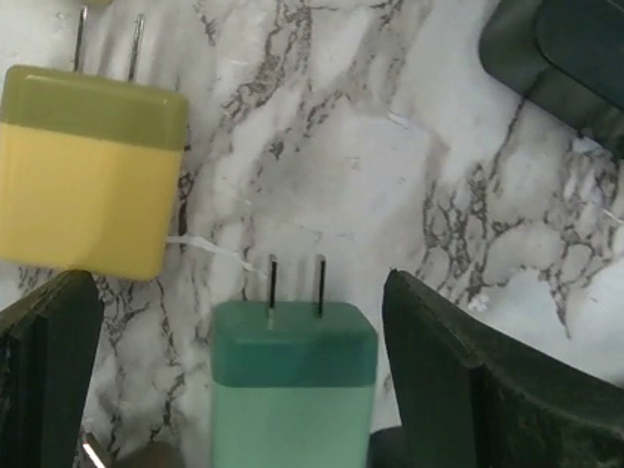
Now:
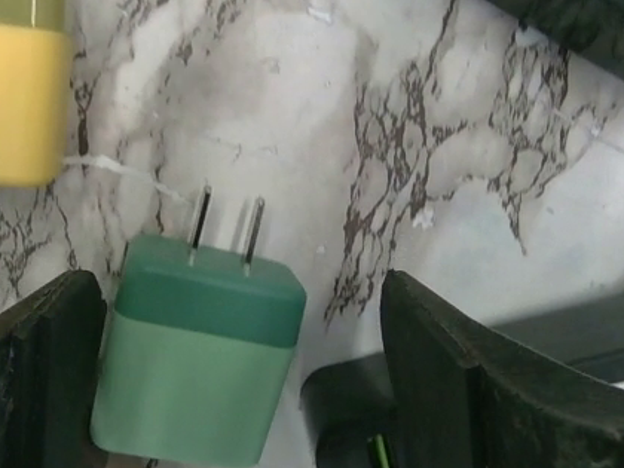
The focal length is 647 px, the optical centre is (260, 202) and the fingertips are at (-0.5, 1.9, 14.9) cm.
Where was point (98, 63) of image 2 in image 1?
[201, 155]
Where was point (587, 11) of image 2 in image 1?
out of view
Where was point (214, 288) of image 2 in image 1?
[292, 347]
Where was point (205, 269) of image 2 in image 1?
[283, 331]
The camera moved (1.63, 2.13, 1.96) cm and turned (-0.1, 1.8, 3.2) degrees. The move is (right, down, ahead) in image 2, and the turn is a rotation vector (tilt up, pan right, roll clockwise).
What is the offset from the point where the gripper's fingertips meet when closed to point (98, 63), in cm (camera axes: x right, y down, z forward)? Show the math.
In image 1: (201, 155)
Lens distortion: small
With the camera's turn undone = (201, 155) rotated by (0.1, -1.8, -3.2) degrees = (178, 158)
Disparity in y = 158 - 63 = 95 px
Pixels from centre = 158 - 202 = -44 px
Depth = (focal length * move down - pixels from centre * move ahead) / disparity = (647 * 2.13 - (-44) * 1.96) / 95 = (1378.11 - (-86.24)) / 95 = 1464.35 / 95 = 15.4 cm
Right of the camera = (x - centre x) * depth / focal length = (98 - 260) * 15.4 / 647 = -3.9 cm
Down from the camera = (y - centre y) * depth / focal length = (63 - 202) * 15.4 / 647 = -3.3 cm
Offset = (right, down, depth) - fingertips = (-3.9, -3.3, 15.4) - (-0.5, 1.9, 14.9) = (-3.4, -5.2, 0.5) cm
Between the fingers? no
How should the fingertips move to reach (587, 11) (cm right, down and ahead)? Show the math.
In image 1: out of view, so can't triangulate
Estimated depth ~ 14.3 cm
Right of the camera = (x - centre x) * depth / focal length = (587 - 260) * 14.3 / 647 = 7.2 cm
Down from the camera = (y - centre y) * depth / focal length = (11 - 202) * 14.3 / 647 = -4.2 cm
Offset = (right, down, depth) - fingertips = (7.2, -4.2, 14.3) - (-0.5, 1.9, 14.9) = (7.7, -6.1, -0.6) cm
Between the fingers? no
